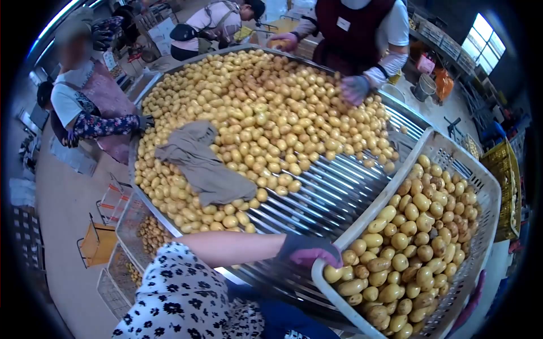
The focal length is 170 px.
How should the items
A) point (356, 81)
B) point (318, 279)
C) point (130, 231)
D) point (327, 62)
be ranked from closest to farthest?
point (318, 279) < point (356, 81) < point (327, 62) < point (130, 231)

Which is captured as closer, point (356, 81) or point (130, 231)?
point (356, 81)

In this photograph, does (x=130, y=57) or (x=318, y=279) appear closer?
(x=318, y=279)

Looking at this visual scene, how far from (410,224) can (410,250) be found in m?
0.062

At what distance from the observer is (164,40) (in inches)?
82.50

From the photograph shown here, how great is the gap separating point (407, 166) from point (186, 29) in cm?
151.2

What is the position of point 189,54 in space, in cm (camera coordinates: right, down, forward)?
(-61.8, -83.7, 101.1)

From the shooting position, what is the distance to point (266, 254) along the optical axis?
0.286 meters

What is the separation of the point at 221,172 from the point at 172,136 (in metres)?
0.270

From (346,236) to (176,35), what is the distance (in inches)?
61.84

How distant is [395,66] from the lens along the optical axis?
0.503m

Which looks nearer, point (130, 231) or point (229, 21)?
point (130, 231)

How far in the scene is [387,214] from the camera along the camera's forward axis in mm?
321

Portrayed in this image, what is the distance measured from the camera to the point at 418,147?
1.054 ft

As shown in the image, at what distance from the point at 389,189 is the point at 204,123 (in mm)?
591

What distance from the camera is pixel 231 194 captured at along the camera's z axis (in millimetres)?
501

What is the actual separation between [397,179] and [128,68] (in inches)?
127.20

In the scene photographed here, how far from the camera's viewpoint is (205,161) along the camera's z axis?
52.0 cm

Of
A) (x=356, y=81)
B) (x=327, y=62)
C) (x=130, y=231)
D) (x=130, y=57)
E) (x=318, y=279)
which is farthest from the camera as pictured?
(x=130, y=57)

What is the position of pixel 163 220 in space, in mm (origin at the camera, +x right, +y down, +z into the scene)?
(-393, 202, 521)

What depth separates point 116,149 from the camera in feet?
1.984

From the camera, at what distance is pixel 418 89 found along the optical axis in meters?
1.874

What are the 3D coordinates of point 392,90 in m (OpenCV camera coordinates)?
(1.308, -0.809, 1.417)
